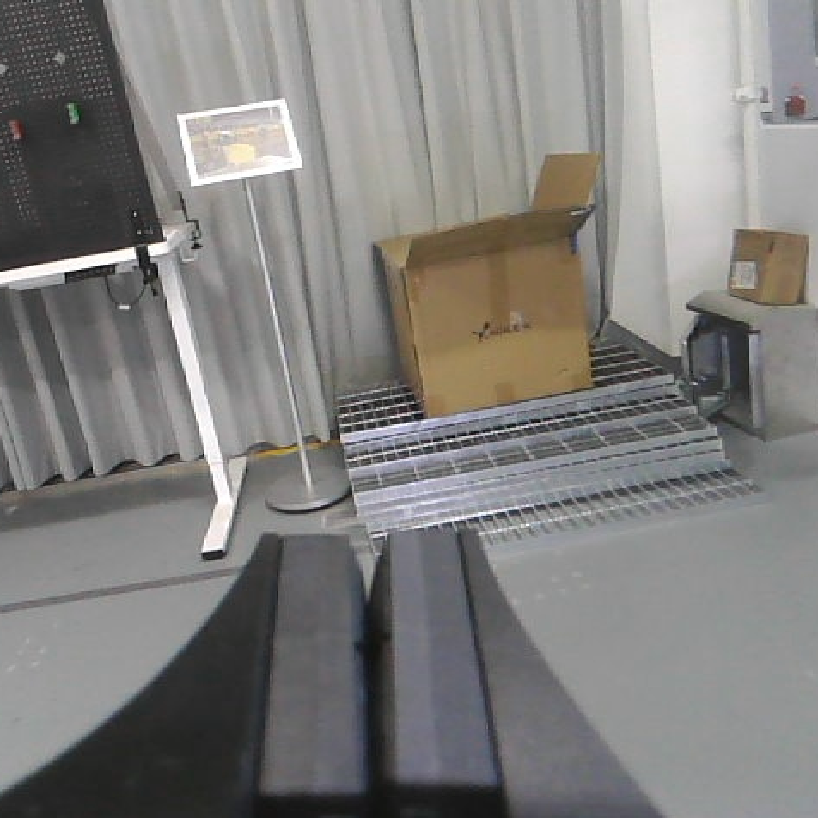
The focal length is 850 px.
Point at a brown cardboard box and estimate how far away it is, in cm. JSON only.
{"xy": [767, 258], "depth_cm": 236.9}
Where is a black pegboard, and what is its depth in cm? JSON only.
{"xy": [40, 188], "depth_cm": 206.2}
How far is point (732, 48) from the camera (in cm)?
265.8
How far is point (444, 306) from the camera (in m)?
2.323
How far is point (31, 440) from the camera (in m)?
2.912
